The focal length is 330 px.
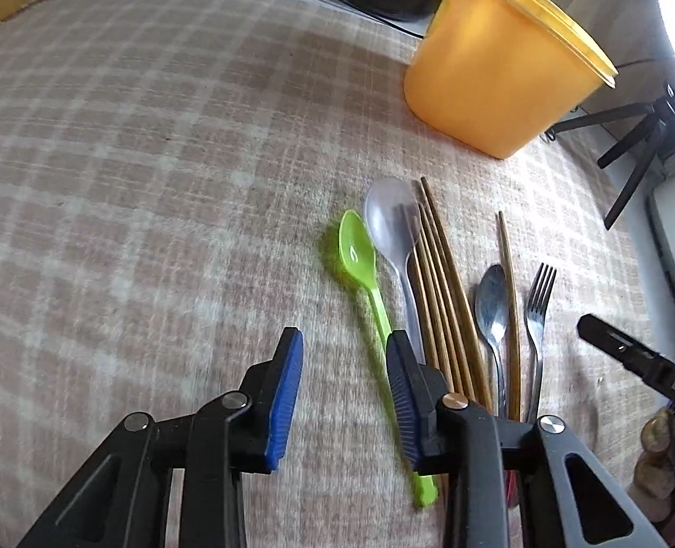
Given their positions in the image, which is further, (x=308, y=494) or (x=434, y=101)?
(x=434, y=101)

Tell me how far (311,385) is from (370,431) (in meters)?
0.040

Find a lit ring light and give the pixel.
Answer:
(672, 25)

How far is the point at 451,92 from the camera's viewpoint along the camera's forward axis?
0.208m

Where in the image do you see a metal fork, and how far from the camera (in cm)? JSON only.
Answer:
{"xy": [538, 307], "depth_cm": 21.7}

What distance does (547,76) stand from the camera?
0.162 meters

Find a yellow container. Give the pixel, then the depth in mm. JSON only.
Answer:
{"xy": [491, 77], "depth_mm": 182}

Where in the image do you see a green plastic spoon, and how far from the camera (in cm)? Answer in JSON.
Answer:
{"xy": [356, 249], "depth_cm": 18.0}

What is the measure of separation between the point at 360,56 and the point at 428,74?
8.4 centimetres

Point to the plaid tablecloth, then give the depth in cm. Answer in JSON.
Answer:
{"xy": [126, 184], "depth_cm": 15.6}

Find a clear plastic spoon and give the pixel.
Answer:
(386, 216)

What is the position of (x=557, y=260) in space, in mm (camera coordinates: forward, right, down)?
(246, 194, -9)

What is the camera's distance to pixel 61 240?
13.3cm

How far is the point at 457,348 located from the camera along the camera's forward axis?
180 millimetres

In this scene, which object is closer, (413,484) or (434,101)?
(413,484)

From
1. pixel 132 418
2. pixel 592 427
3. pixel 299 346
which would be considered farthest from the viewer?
pixel 592 427

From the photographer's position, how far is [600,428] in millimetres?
204

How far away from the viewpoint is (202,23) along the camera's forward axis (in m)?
0.216

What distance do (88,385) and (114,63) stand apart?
23.4 cm

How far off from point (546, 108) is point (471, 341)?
7.20 inches

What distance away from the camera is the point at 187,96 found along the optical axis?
0.186 meters

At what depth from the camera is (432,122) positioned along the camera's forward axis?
0.792ft

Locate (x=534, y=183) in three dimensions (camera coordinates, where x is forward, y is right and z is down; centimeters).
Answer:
(27.2, 19.3, -8.6)
